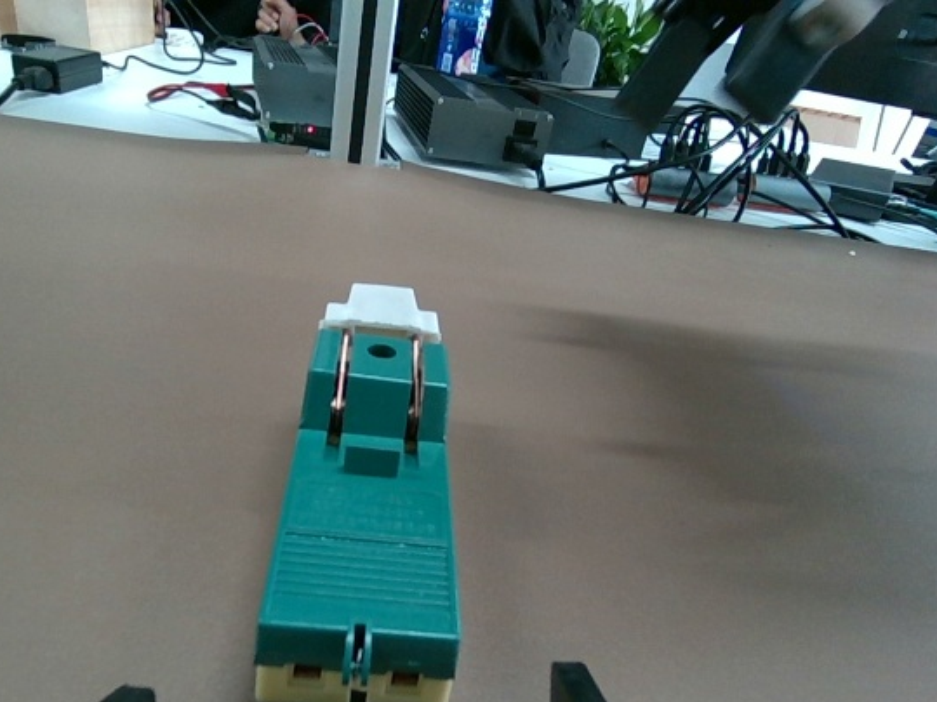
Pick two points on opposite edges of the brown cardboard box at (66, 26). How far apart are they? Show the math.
Real size ≈ 18.2 cm
Endpoints: (18, 26), (153, 26)
Apparent size = 153 - 18 = 135 px
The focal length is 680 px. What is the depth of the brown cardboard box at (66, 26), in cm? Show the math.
Depth = focal length × real size / apparent size = 680 × 18.2 / 135 = 91.7 cm
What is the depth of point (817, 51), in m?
0.271
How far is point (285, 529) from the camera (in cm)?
15.5
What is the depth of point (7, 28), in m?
0.841
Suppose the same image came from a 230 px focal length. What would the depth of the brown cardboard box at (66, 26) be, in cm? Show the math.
Depth = focal length × real size / apparent size = 230 × 18.2 / 135 = 31.0 cm
